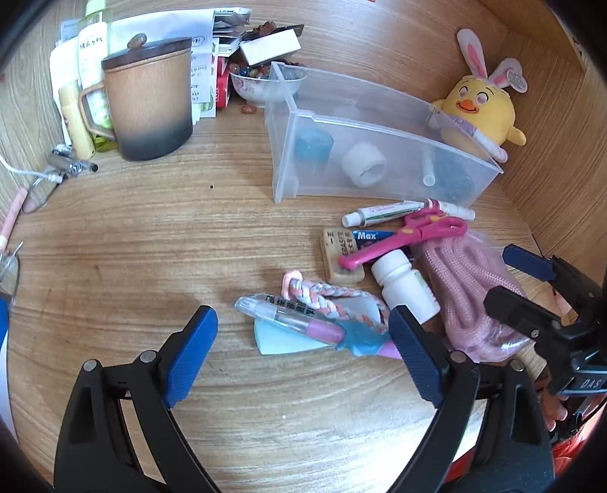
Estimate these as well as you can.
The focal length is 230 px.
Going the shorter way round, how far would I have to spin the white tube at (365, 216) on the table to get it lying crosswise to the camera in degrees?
23°.

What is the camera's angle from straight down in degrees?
37°.

